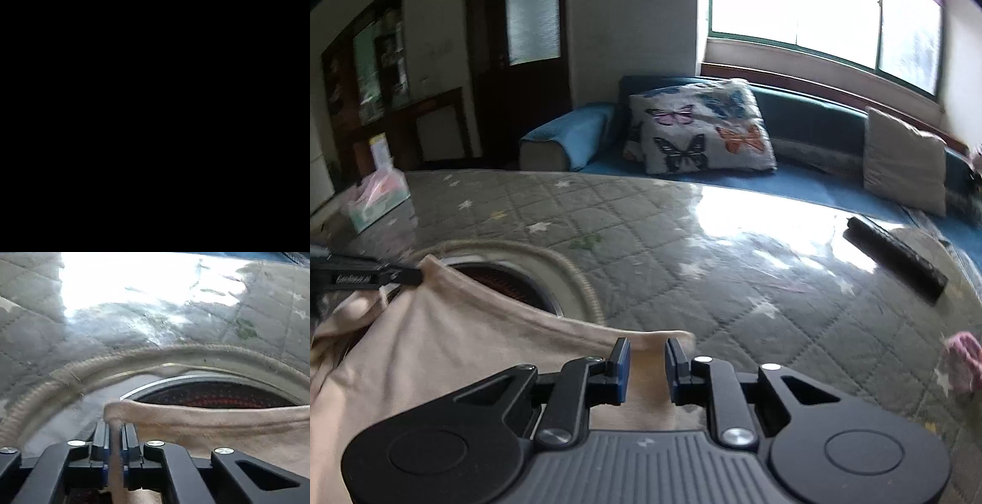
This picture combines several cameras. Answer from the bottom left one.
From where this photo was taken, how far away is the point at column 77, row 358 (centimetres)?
It's roughly 22.6 cm from the lens.
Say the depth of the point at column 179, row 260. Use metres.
The point at column 179, row 260 sits about 0.386 m away.
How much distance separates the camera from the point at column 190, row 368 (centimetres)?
24.6 cm, roughly.
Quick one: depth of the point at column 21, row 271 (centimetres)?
The point at column 21, row 271 sits about 29.8 cm away.
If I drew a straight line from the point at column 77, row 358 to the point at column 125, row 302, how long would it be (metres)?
About 0.090 m.
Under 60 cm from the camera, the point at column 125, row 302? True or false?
True
